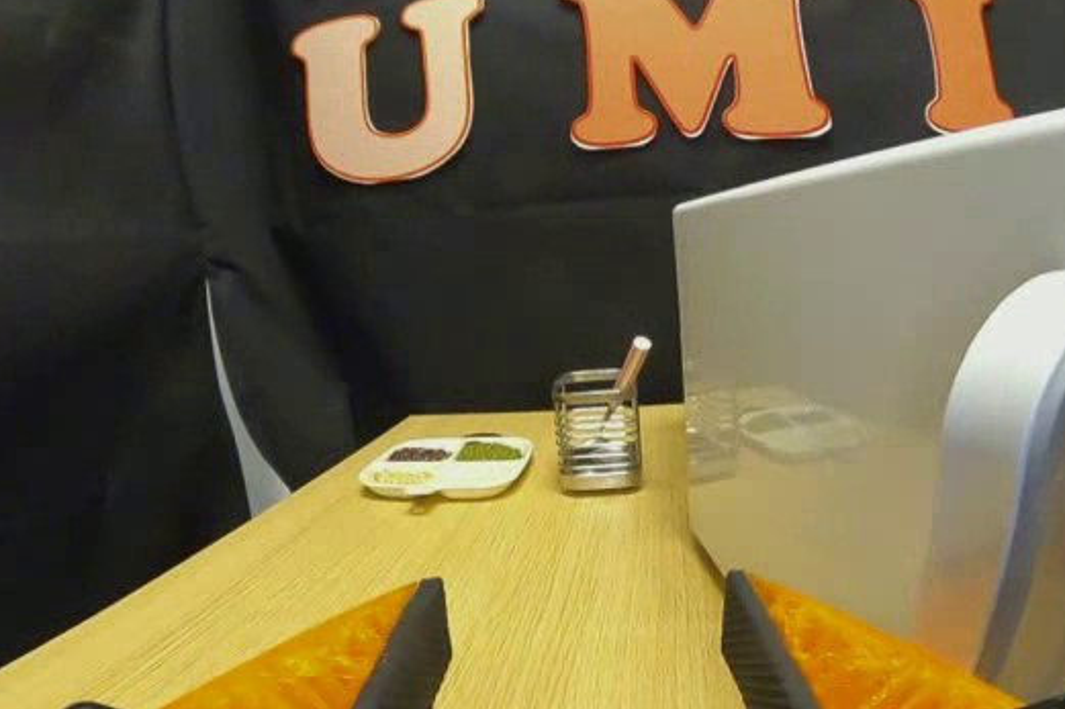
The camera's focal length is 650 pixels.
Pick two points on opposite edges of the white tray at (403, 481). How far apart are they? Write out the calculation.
True size ≈ 16.7 cm
Edge pixels: (366, 466), (526, 466)
Size in pixels = 526 − 366 = 160 px
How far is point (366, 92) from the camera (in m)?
0.895
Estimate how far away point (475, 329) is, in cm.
94.2
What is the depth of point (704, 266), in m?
0.403
